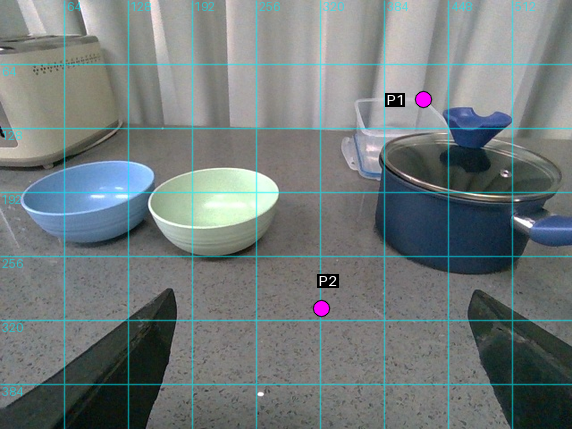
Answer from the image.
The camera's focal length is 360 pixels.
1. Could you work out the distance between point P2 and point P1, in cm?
approximately 57.5cm
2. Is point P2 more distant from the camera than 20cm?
yes
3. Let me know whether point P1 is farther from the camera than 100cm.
no
